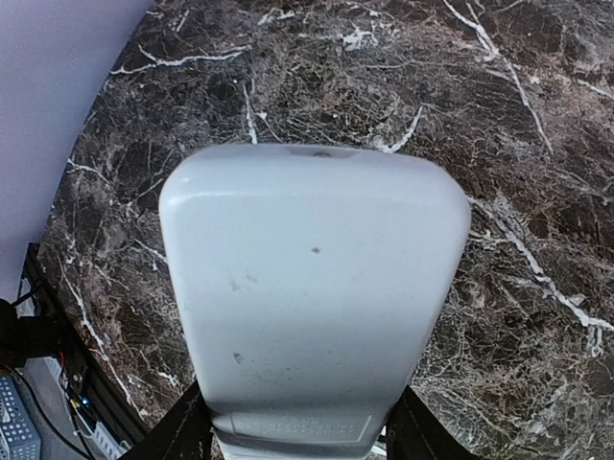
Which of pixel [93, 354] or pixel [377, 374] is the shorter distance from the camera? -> Pixel [377, 374].
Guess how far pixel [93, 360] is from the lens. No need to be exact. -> 355 millimetres.
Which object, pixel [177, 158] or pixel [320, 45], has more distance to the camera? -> Pixel [177, 158].
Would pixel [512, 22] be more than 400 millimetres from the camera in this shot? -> No.
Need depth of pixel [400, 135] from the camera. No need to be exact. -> 235 millimetres.
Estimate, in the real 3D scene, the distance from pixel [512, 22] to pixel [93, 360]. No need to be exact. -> 597 millimetres.
